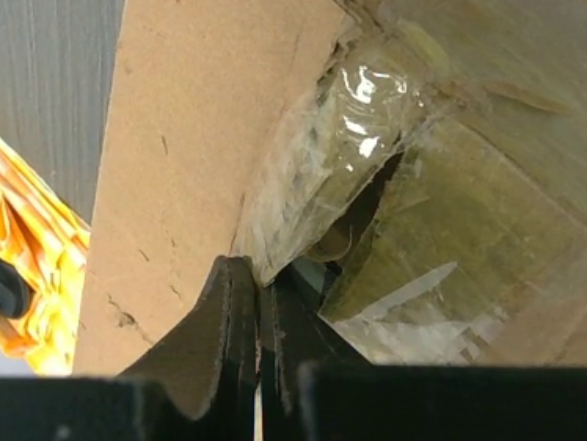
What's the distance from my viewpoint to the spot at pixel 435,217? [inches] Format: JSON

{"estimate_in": 4}

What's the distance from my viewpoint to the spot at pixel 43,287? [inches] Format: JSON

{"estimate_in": 20}

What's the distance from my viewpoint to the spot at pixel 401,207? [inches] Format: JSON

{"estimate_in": 4}

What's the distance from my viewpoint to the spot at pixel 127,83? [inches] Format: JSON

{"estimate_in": 6}

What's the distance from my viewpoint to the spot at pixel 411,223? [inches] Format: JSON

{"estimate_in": 4}

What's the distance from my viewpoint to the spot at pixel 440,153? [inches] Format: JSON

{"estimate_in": 4}

